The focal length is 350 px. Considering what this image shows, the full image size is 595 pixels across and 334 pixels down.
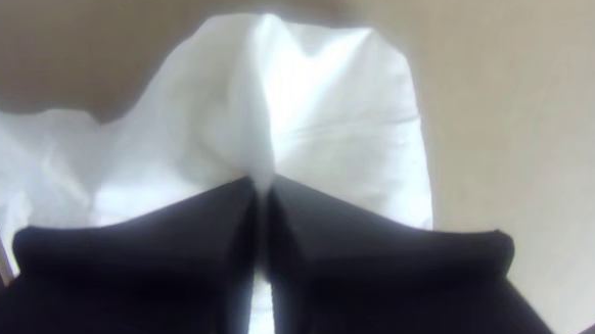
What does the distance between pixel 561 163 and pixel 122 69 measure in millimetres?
270

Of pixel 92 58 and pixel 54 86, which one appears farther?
pixel 54 86

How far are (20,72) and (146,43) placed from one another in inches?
9.14

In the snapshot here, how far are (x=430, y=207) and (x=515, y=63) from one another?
0.075 meters

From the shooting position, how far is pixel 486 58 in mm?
131

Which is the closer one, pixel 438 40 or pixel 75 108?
pixel 438 40

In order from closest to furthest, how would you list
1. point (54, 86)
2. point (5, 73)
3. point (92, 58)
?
1. point (92, 58)
2. point (54, 86)
3. point (5, 73)

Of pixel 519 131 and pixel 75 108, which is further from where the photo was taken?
pixel 75 108

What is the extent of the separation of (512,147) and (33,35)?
40.7 cm

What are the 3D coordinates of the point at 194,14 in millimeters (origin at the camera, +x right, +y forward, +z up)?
(-59, 181, 86)

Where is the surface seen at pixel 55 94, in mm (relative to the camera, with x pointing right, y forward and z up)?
(-223, 265, 57)

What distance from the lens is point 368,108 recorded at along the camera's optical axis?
14.4 cm

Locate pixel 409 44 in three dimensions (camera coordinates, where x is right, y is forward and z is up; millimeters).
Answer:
(50, 142, 52)

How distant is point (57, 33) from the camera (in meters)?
0.244

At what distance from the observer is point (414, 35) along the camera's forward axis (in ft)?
0.460

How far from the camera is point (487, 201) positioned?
0.490 feet

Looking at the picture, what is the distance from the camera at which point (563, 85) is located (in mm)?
119

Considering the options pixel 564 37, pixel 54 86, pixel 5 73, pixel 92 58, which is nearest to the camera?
pixel 564 37

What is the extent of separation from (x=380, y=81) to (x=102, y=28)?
0.205 m

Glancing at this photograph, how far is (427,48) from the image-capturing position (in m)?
0.140

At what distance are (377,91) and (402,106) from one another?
1.3 centimetres

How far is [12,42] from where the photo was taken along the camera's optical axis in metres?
0.293

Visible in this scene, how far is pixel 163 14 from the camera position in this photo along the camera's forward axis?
0.622 feet
